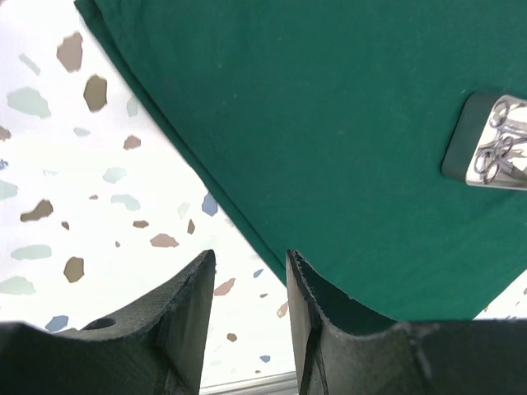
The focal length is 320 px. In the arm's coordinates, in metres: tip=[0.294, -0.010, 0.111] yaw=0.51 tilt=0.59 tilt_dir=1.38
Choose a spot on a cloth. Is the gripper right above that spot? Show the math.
Cloth: at (311, 111)
Spot straight below the gripper: (202, 184)
Offset right in the image ≈ 0.087 m
Offset up in the image ≈ 0.047 m
Image right, in the arm's axes = (cos(yaw), sin(yaw)) = (cos(0.51), sin(0.51)) = (0.873, 0.488)
Image up, in the arm's axes = (-sin(yaw), cos(yaw)) = (-0.488, 0.873)
Move = offset right · image right + offset up · image up = 0.087 · (0.873, 0.488) + 0.047 · (-0.488, 0.873) = (0.053, 0.083) m
Target = tip + move = (0.294, -0.010) + (0.053, 0.083) = (0.347, 0.073) m
Length of the move = √(0.053² + 0.083²) = 0.098 m
Lined up (within 0.02 m)? 0.098 ≥ 0.02, so no
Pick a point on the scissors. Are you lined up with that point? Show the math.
Scissors: at (491, 164)
Spot straight below the gripper: (202, 184)
Offset right in the image ≈ 0.305 m
Offset up in the image ≈ -0.016 m, after correcting for the viewing angle (in raw pixels, the point is above the landing spot)
Image right, in the arm's axes = (cos(yaw), sin(yaw)) = (cos(0.51), sin(0.51)) = (0.873, 0.488)
Image up, in the arm's axes = (-sin(yaw), cos(yaw)) = (-0.488, 0.873)
Move = offset right · image right + offset up · image up = 0.305 · (0.873, 0.488) + (-0.016) · (-0.488, 0.873) = (0.274, 0.135) m
Target = tip + move = (0.294, -0.010) + (0.274, 0.135) = (0.568, 0.125) m
Length of the move = √(0.274² + 0.135²) = 0.305 m
Lined up (within 0.02 m)? 0.305 ≥ 0.02, so no
